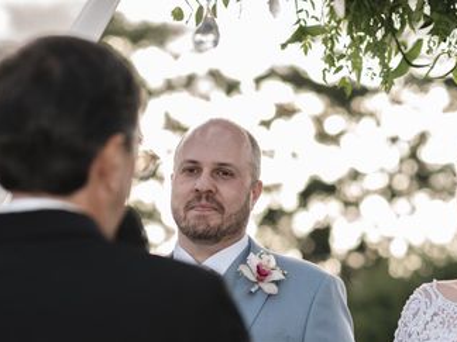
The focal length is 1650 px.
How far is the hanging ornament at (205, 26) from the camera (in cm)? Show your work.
Opposite edges: (207, 4), (214, 48)
True span ≈ 12.5 cm
Span in the image = √((214 − 207)² + (48 − 4)²) = 45 px
Depth = focal length × true span / span in the image = 1650 × 12.5 / 45 = 458.3 cm
